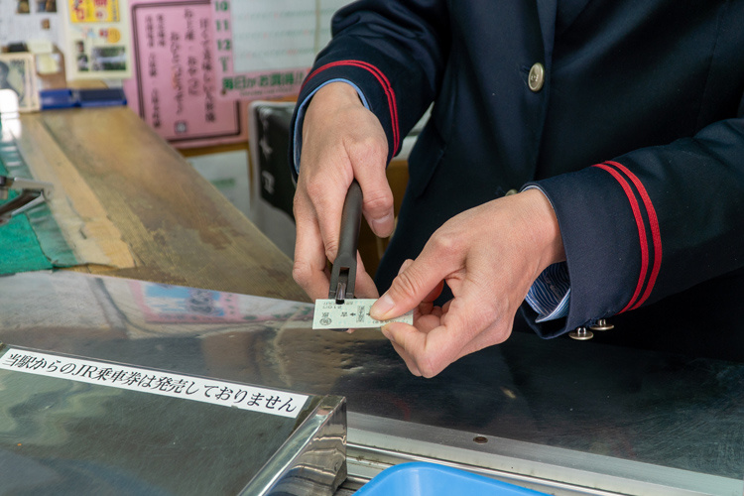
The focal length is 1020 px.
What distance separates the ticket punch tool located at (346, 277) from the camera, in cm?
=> 60.1
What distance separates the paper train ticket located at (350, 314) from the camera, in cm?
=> 58.5
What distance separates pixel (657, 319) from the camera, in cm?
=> 74.2
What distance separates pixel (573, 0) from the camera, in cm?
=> 68.7
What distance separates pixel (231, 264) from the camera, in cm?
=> 84.0
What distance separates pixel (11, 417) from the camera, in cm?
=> 53.6
